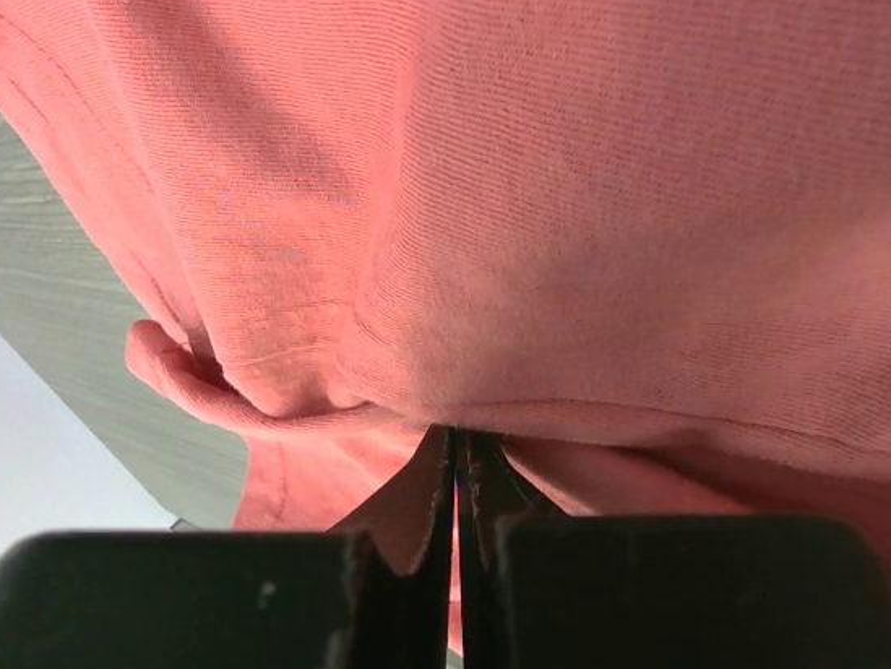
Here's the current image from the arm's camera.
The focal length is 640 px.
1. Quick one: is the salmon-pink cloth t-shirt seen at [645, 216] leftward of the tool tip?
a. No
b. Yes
a
